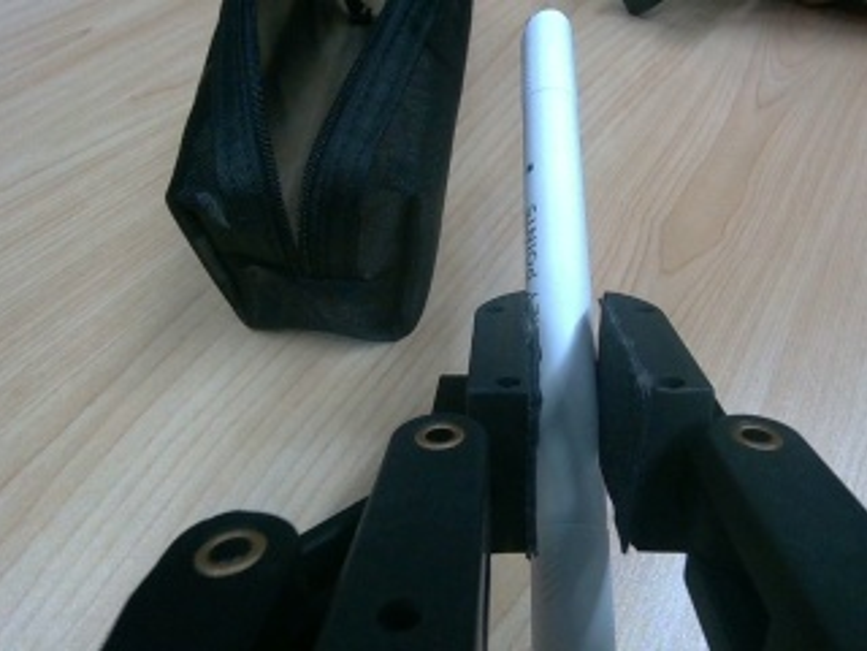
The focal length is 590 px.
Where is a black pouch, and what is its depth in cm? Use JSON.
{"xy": [307, 191], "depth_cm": 14.0}
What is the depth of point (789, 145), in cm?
26.8
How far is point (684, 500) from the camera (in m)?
0.080
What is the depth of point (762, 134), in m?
0.270
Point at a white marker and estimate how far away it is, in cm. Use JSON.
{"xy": [570, 562], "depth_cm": 8.9}
